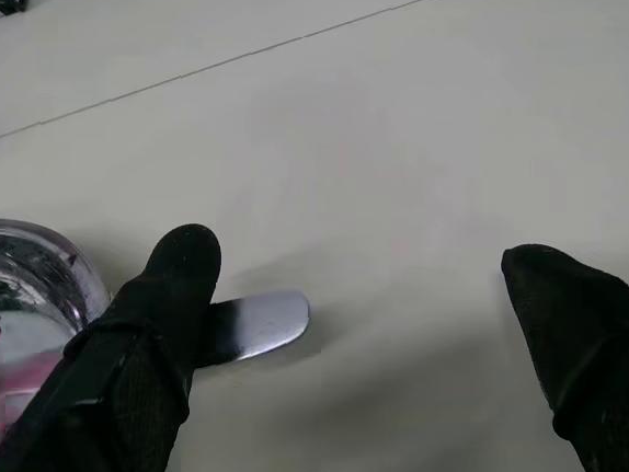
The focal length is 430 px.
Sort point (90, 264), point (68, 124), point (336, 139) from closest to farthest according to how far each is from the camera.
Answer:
point (90, 264) → point (336, 139) → point (68, 124)

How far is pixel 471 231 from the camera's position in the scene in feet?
0.431

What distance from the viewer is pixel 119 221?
16.3cm

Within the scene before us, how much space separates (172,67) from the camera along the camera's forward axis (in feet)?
0.762

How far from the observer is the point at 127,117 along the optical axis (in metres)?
0.212

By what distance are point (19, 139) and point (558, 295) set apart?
0.825 feet

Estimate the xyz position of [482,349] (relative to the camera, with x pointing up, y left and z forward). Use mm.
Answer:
(-28, -42, 108)

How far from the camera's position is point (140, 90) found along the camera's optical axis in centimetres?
22.6

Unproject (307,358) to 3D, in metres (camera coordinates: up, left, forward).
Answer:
(-0.032, 0.002, 0.114)

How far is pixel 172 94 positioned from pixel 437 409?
190 mm

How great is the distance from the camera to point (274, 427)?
103mm

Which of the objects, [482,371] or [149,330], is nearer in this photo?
[149,330]

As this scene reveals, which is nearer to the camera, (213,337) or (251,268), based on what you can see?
(213,337)

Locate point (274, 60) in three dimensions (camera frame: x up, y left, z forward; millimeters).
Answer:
(89, 20, 216)

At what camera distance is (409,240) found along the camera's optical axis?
0.441 feet

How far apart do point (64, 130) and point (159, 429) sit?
0.657 feet

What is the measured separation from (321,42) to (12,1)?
27.3 centimetres

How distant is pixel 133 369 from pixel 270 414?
0.171 ft

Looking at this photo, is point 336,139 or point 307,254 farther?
point 336,139

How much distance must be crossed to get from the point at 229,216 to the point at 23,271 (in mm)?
69

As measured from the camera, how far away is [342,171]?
6.23 inches

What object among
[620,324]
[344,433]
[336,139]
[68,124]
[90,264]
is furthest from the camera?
[68,124]

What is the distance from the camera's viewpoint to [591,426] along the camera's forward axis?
0.069m
